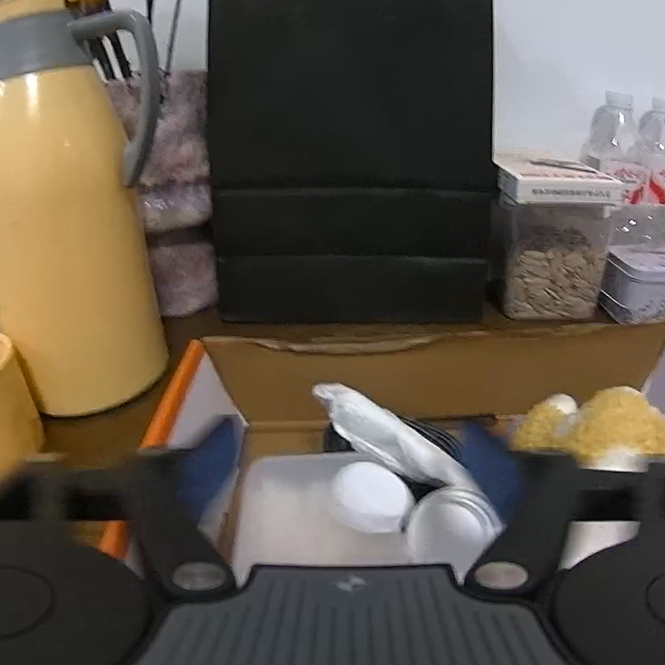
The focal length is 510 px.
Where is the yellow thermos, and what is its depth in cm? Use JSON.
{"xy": [61, 234], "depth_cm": 30.2}
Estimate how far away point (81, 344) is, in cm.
33.1
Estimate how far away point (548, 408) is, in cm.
25.2
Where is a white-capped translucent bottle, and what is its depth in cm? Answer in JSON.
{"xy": [368, 497], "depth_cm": 18.5}
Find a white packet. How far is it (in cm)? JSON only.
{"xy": [385, 428], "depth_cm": 20.7}
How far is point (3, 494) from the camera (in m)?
0.075
